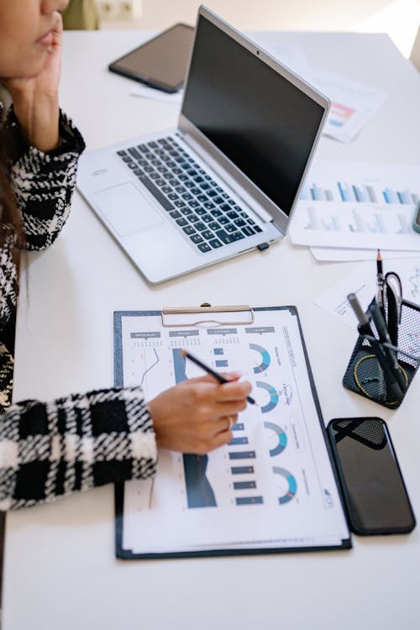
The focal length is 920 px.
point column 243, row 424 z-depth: 0.971 m.
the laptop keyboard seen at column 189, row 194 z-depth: 1.195 m.
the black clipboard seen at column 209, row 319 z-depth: 1.061 m.
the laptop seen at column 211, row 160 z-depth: 1.245 m.
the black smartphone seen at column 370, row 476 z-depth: 0.944 m.
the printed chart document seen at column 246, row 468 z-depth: 0.940 m.
